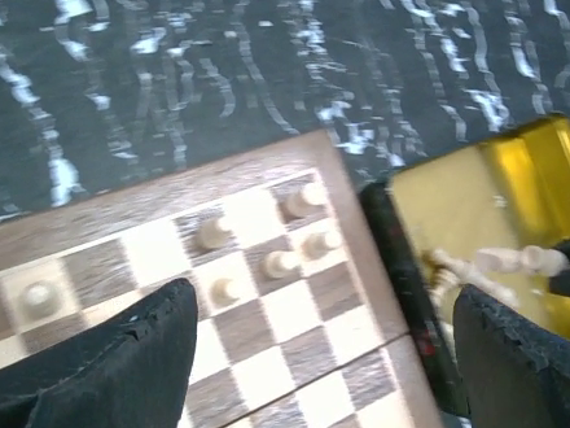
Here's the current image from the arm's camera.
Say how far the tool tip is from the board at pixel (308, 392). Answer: 200 millimeters
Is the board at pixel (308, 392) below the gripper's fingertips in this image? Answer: yes
